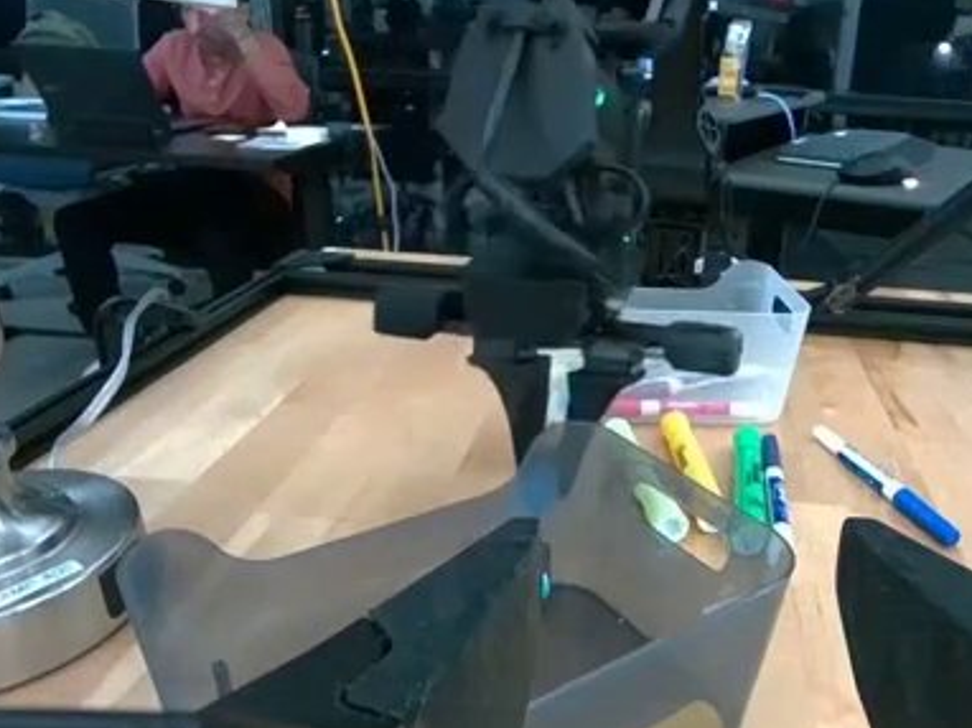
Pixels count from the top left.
<question>Looking at the image, does the green marker at (751,467) sit to the right of the end effector?
Options: No | Yes</question>
<answer>Yes</answer>
<question>Looking at the image, does the blue marker at (886,484) sit to the right of the end effector?
Options: Yes | No</question>
<answer>Yes</answer>
<question>How far must the jaws travel forward to reach the level of the blue marker at (886,484)?
Options: 9.3 centimetres | 65.1 centimetres | 17.8 centimetres | 34.0 centimetres</question>
<answer>34.0 centimetres</answer>
<question>If the hand keeps moving straight where it points, how far until the fingertips are level with the green marker at (751,467)?
Options: 55.1 centimetres | 86.2 centimetres | 35.2 centimetres</question>
<answer>35.2 centimetres</answer>
